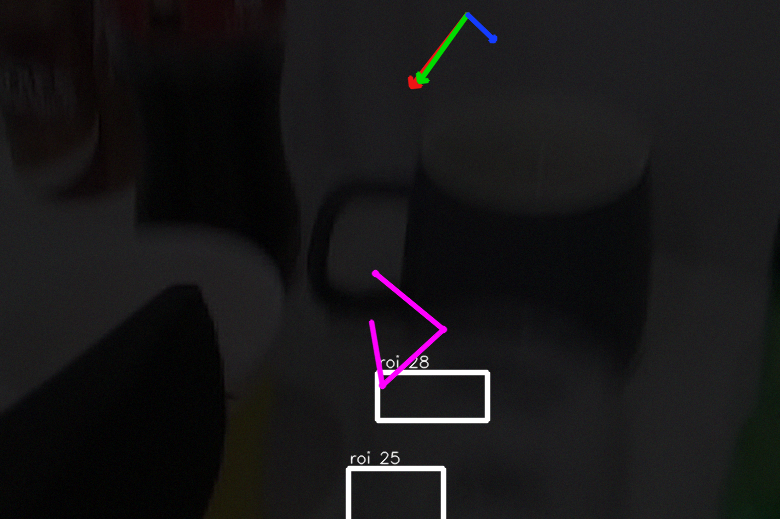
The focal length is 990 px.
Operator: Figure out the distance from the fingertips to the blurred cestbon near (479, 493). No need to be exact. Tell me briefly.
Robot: Something like 210 millimeters.
